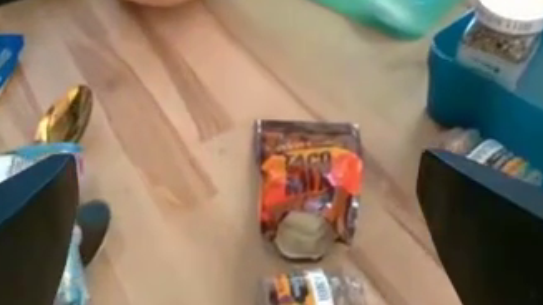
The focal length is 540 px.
1. Does reaching the orange snack packet located at [309, 161] mean moving the hand left or right?
Right.
2. Which direction and how far sideways to align the fingertips with the small jar located at [517, 4] (centimetres)?
Right: 18.1 centimeters.
